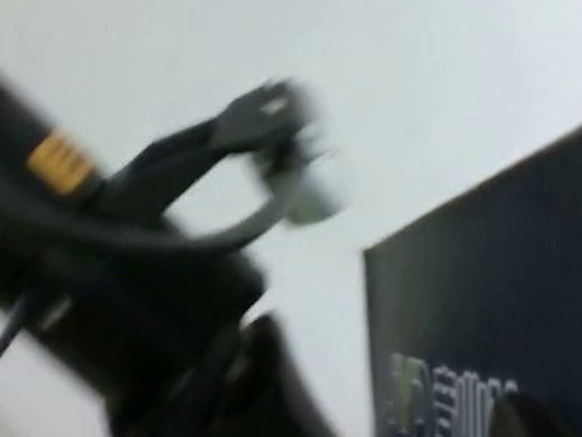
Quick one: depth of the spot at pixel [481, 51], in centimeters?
71.7 cm
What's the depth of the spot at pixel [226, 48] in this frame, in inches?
32.0 in
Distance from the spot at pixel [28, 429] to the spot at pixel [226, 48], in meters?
0.528 m
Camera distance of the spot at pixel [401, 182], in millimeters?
756 mm
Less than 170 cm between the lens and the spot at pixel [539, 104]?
yes
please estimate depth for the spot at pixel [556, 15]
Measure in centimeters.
68.6 cm
